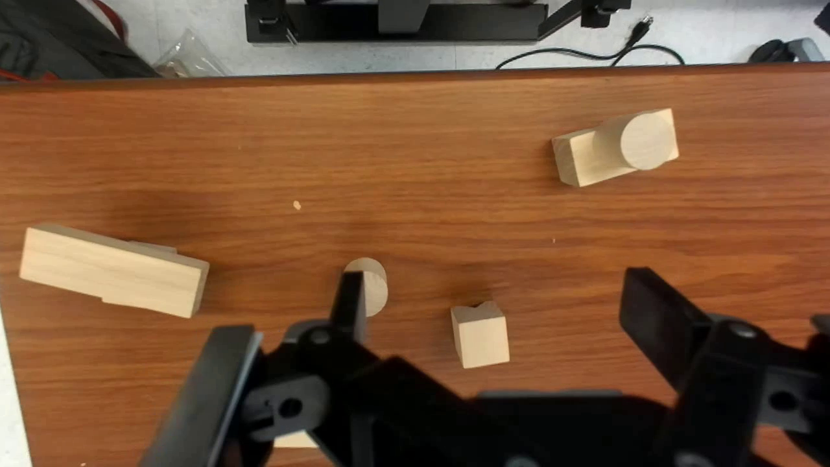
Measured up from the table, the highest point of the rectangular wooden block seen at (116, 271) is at 4.4 centimetres.
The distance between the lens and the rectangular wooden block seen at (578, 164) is 28.1 centimetres.
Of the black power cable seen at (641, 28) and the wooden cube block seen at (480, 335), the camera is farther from the black power cable.
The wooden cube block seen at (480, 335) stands 3.2 centimetres high.
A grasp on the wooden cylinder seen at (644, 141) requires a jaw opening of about 2.7 centimetres.
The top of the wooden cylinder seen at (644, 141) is 6.5 centimetres above the table.
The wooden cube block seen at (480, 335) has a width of 3.3 centimetres.
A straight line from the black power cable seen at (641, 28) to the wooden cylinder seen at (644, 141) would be 98.6 centimetres long.
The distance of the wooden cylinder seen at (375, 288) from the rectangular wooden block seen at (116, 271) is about 14.4 centimetres.
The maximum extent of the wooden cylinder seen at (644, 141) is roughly 4.1 centimetres.
